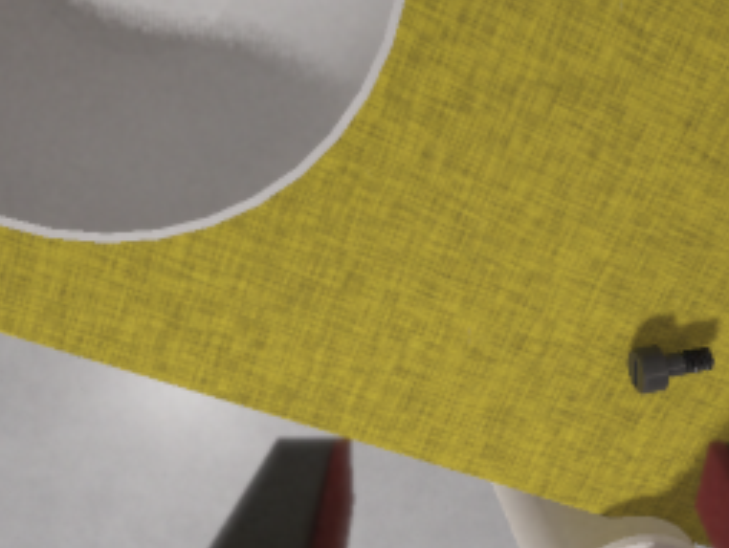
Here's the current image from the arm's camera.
<question>Which one's further back, the spot at pixel (259,434) or the spot at pixel (449,173)?
(A) the spot at pixel (449,173)
(B) the spot at pixel (259,434)</question>
<answer>(B) the spot at pixel (259,434)</answer>
<question>Which is the far one, the spot at pixel (87,236) or the bolt at pixel (658,365)?
(A) the bolt at pixel (658,365)
(B) the spot at pixel (87,236)</question>
<answer>(A) the bolt at pixel (658,365)</answer>
<question>Please report the distance between the lens and the spot at pixel (337,354).
(A) 0.117 m
(B) 0.202 m
(C) 0.351 m</question>
<answer>(C) 0.351 m</answer>
<question>I need to know: is the spot at pixel (403,98) over 0.49 m from the camera?
(A) No
(B) Yes</question>
<answer>(A) No</answer>
<question>How far away from the viewer does the spot at pixel (107,84) sit?
(A) 1.023 m
(B) 0.307 m
(C) 1.867 m
(D) 0.561 m</question>
<answer>(B) 0.307 m</answer>
<question>Can you tell how far the spot at pixel (724,44) is from the camera?
(A) 0.698 m
(B) 0.475 m
(C) 0.221 m
(D) 0.324 m</question>
<answer>(D) 0.324 m</answer>
<question>Taking depth into account, what's the distance between the bolt at pixel (658,365) and the spot at pixel (403,98)?
(A) 0.095 m
(B) 0.167 m</question>
<answer>(B) 0.167 m</answer>
